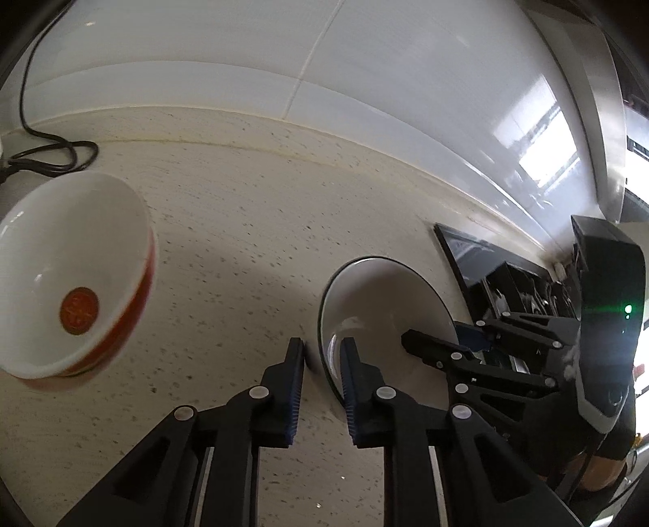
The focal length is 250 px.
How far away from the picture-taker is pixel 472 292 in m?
0.27

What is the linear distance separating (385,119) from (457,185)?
8.34 inches

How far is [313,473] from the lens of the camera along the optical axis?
0.380 feet

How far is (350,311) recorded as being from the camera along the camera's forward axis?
15.9 cm

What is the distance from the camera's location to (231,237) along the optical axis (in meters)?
0.18

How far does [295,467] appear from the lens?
4.51 inches

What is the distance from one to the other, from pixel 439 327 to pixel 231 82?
29.5 cm

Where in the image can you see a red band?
(132, 304)

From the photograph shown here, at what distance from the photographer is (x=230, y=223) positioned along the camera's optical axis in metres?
0.19

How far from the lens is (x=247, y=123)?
237 millimetres

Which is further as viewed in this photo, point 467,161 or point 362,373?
point 467,161

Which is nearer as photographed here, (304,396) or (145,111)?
(304,396)

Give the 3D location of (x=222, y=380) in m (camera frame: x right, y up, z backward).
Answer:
(-0.055, -0.061, -0.128)

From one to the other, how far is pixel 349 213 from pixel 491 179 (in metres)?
0.37

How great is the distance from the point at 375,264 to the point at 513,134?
0.43m

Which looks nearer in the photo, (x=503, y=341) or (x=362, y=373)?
(x=362, y=373)

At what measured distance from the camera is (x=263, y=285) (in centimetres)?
17.3

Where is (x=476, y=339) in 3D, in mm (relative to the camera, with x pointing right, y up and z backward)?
(111, -45, -146)
